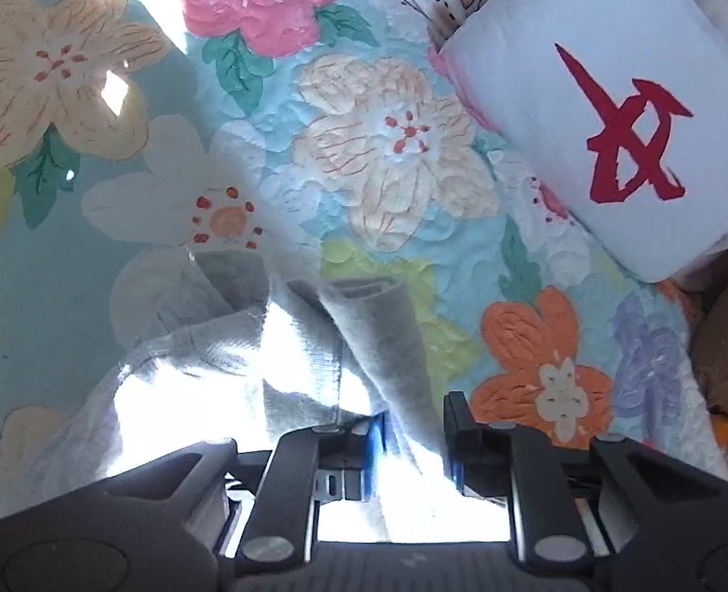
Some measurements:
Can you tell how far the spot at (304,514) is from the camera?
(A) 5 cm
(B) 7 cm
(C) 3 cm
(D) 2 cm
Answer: B
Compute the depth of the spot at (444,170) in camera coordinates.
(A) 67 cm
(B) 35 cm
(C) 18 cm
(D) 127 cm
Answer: B
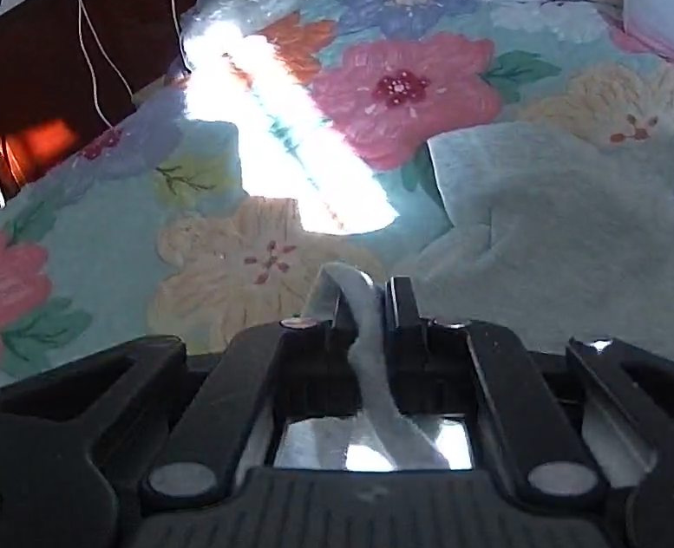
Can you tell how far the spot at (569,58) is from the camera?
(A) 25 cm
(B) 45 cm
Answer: B
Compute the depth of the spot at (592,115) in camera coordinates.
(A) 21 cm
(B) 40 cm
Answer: B
